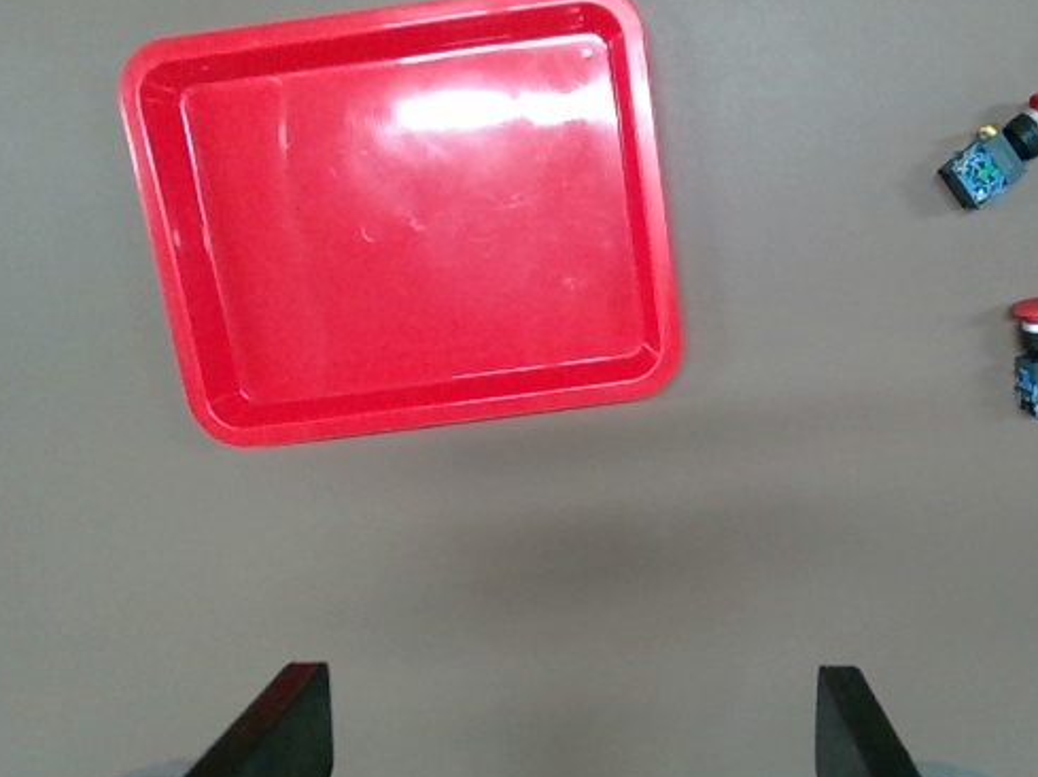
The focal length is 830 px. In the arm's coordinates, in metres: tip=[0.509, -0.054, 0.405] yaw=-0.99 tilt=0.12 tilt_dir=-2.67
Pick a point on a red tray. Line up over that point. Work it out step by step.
Red tray: pixel (402, 202)
Where the gripper would land: (620, 340)
Error right in the image ≈ -0.144 m
Error up in the image ≈ 0.098 m
Image right, in the arm's axes = (cos(yaw), sin(yaw)) = (cos(-0.99), sin(-0.99)) = (0.549, -0.836)
Image up, in the arm's axes = (-sin(yaw), cos(yaw)) = (0.836, 0.549)
Move = error right × image right + error up × image up = -0.144 × (0.549, -0.836) + 0.098 × (0.836, 0.549) = (0.003, 0.174) m
New position = tip + move = (0.509, -0.054) + (0.003, 0.174) = (0.512, 0.120) m
Length of the move = √(0.003² + 0.174²) = 0.174 m
Already lined up (within 0.02 m)? 0.174 ≥ 0.02, so no
